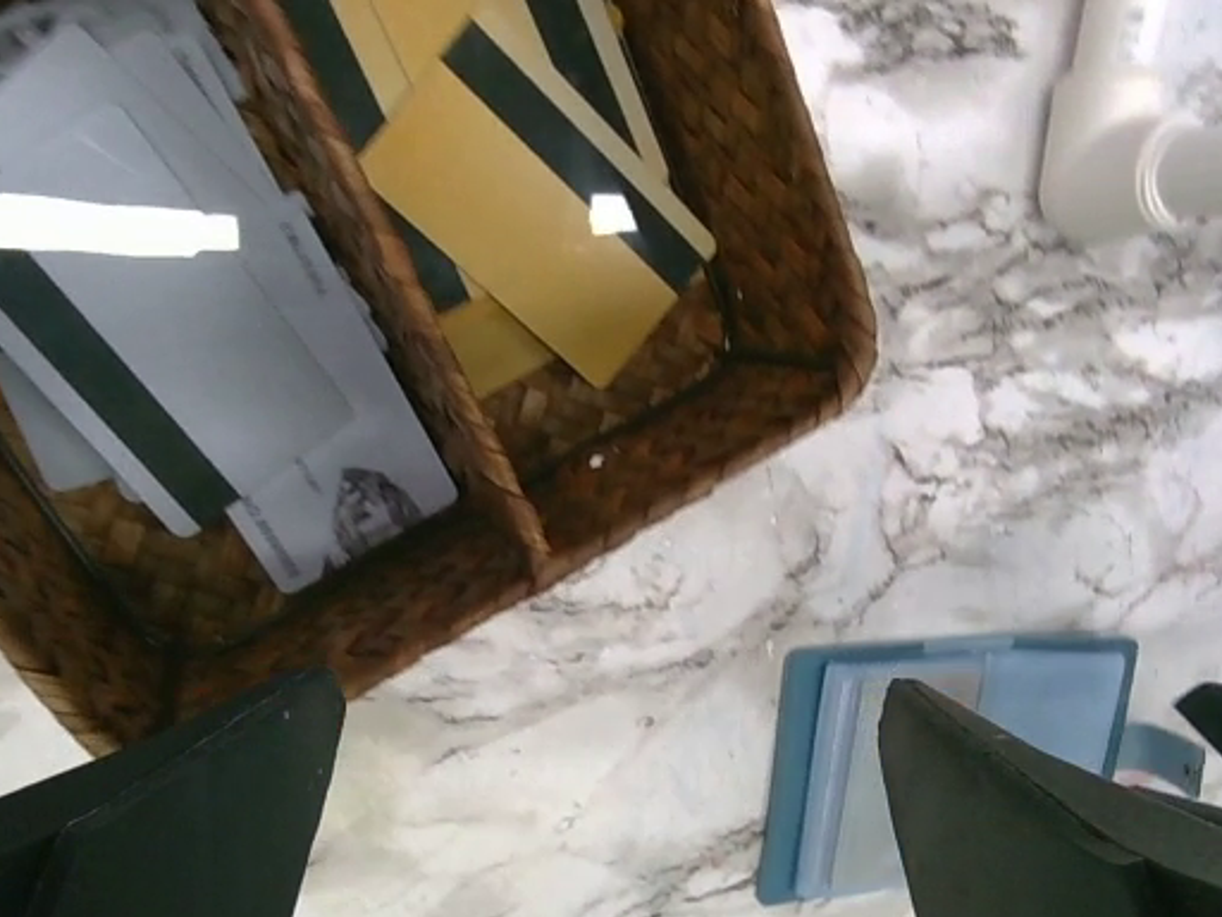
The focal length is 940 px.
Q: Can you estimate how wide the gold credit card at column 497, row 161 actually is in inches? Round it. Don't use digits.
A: Two inches.
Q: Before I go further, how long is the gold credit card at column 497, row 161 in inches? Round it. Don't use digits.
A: Three inches.
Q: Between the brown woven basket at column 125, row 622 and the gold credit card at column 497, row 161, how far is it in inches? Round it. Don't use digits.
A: Six inches.
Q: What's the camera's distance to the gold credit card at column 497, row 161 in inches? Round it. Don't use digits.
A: Nine inches.
